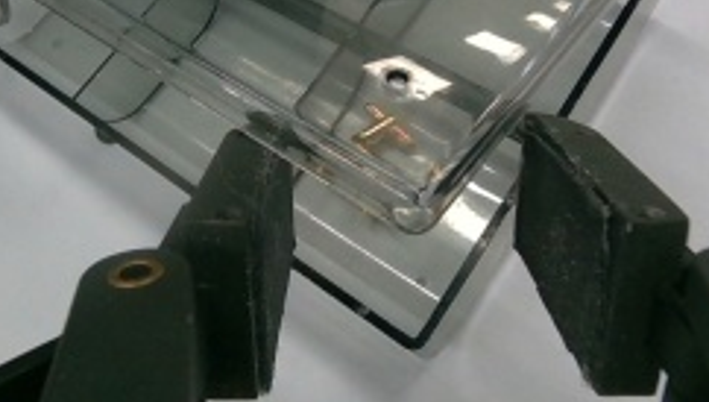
(1) the depth at point (x=689, y=92)? Answer in cm.
Solution: 17.2
(2) In three-dimensional space, how far apart are point (x=33, y=300) and point (x=162, y=253)? Answer in cm.
Solution: 14.1
(3) Tell me the distance from the camera to point (x=484, y=198). Answer in cm.
Solution: 17.2
(4) Say the depth of point (x=162, y=253). Answer in cm.
Solution: 7.3
(5) Quick check: how far is point (x=229, y=371) from point (x=484, y=198)? Answer in cm.
Solution: 10.9
